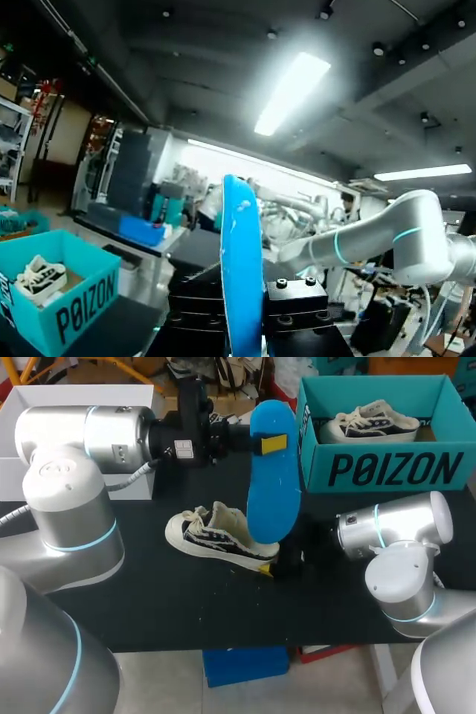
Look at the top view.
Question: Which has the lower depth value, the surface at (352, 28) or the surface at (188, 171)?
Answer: the surface at (352, 28)

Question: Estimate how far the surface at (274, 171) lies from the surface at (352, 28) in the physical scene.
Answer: ~3.29 m

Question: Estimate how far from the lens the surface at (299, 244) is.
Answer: ~0.60 m

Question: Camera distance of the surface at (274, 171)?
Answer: ~4.38 m

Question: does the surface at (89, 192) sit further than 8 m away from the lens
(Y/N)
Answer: N

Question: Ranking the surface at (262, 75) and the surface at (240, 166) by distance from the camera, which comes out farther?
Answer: the surface at (240, 166)

